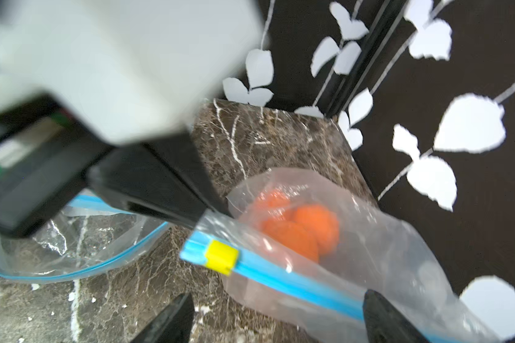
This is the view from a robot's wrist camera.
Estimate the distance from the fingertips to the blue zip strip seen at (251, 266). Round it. about 2 cm
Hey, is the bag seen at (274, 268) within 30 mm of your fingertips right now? yep
